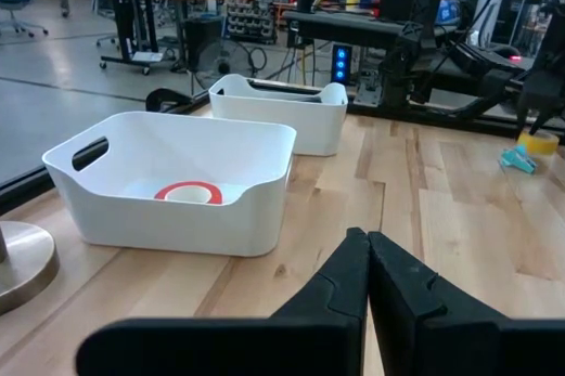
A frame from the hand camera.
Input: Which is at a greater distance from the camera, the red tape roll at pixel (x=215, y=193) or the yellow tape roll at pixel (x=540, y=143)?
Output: The yellow tape roll.
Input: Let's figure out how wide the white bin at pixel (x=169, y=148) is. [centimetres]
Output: Approx. 18.3 cm.
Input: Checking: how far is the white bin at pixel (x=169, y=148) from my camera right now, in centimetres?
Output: Approx. 38.3 cm.
